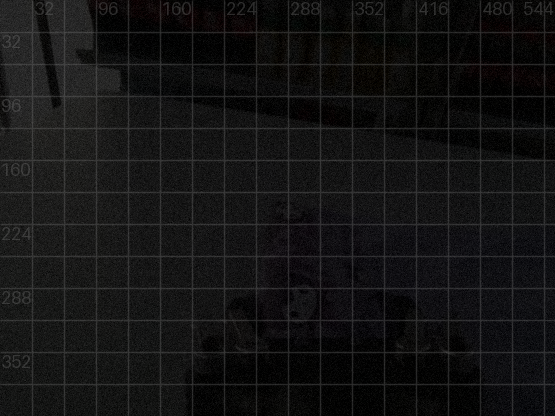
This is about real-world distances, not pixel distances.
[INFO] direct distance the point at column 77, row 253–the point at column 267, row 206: 15 centimeters
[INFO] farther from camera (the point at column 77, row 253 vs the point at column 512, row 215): The point at column 512, row 215
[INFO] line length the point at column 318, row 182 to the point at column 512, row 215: 22 centimeters
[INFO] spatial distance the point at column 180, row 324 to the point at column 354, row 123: 117 centimeters
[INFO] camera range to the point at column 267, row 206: 34 centimeters
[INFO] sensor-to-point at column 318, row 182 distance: 39 centimeters
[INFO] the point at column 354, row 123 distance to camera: 128 centimeters
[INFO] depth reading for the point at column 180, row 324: 22 centimeters
